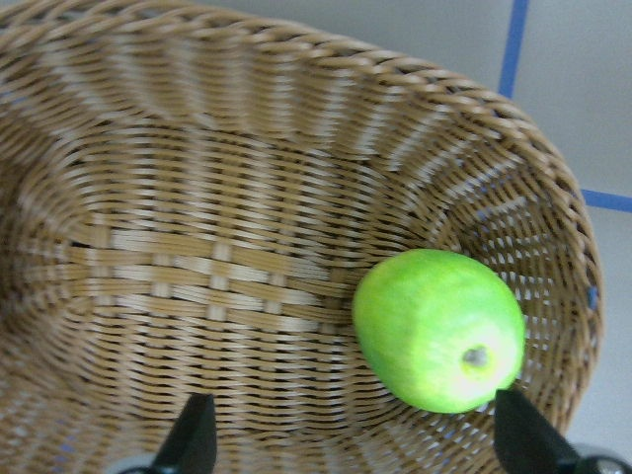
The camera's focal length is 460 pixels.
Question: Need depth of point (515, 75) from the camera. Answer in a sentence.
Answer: From the lens, point (515, 75) is about 0.29 m away.

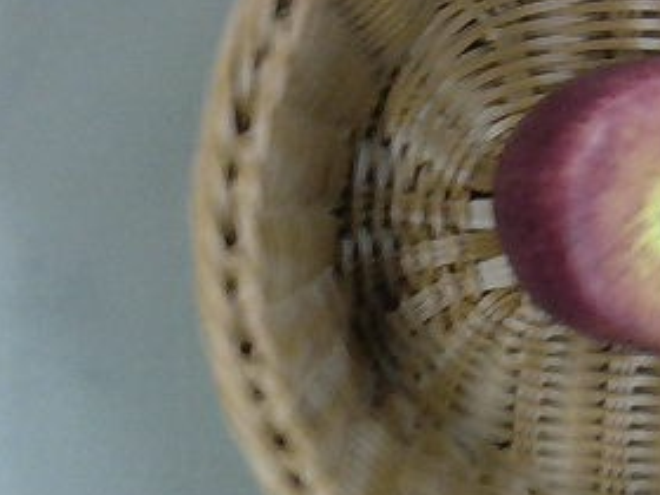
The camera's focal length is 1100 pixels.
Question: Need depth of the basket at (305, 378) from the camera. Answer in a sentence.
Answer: From the lens, the basket at (305, 378) is about 0.27 m away.

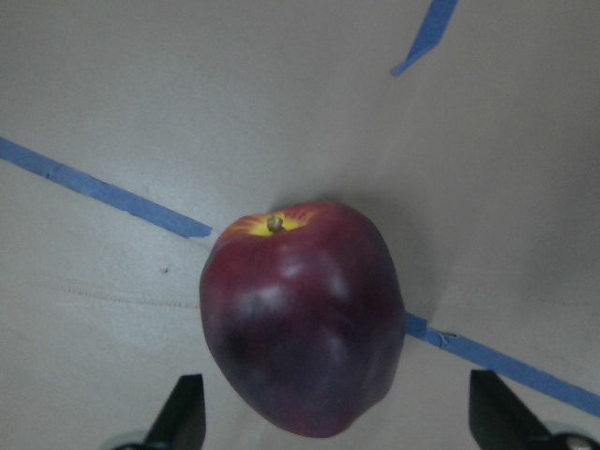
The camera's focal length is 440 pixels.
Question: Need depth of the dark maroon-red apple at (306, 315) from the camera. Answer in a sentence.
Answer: From the lens, the dark maroon-red apple at (306, 315) is about 0.14 m away.

